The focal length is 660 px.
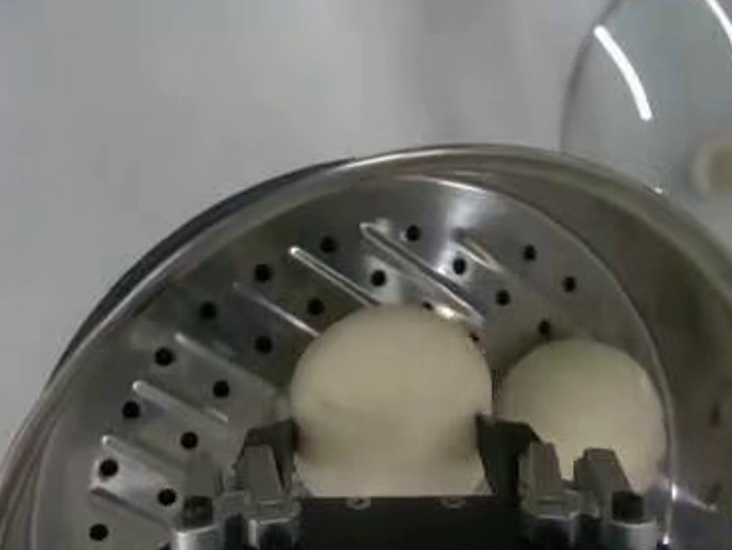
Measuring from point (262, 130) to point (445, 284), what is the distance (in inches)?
6.98

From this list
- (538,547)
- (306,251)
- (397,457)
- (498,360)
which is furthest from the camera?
(498,360)

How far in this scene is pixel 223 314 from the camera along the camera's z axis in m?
0.245

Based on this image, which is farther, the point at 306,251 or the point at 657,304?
the point at 657,304

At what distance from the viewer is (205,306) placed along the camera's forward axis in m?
0.242

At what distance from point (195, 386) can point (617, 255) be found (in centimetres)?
18.4

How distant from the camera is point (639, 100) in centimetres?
46.2

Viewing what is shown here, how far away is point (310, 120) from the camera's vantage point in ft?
1.308

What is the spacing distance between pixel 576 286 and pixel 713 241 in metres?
0.080

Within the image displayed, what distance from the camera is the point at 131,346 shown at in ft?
0.772

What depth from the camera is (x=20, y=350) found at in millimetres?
363

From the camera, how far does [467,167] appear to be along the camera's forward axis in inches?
7.90

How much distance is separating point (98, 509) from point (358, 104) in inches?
10.70

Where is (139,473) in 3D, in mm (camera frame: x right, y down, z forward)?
(-85, 75, 243)

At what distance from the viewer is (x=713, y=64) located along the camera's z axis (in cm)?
47.7

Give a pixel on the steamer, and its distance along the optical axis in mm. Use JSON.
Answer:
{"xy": [219, 406], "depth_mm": 248}

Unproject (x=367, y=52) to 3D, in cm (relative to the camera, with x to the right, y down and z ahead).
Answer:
(0.1, -13.7, 40.5)

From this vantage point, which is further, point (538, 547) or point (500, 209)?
point (500, 209)
